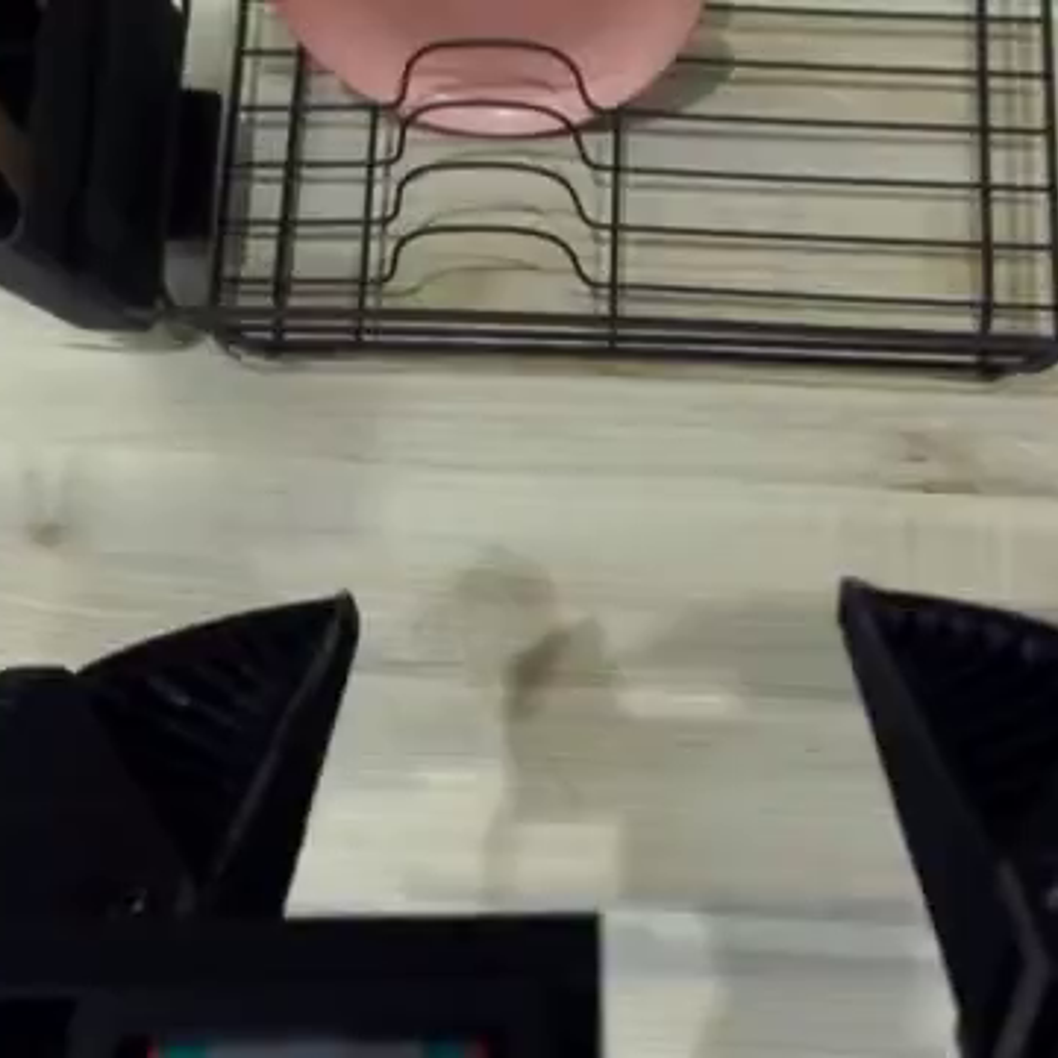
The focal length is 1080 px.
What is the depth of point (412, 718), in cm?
45.4
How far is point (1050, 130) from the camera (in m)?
0.491
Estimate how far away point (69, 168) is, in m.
0.378
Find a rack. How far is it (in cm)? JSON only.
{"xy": [886, 192], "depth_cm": 49.1}
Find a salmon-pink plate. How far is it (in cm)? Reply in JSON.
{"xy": [495, 69], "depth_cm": 46.3}
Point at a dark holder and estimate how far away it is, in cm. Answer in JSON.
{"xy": [77, 63], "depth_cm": 38.4}
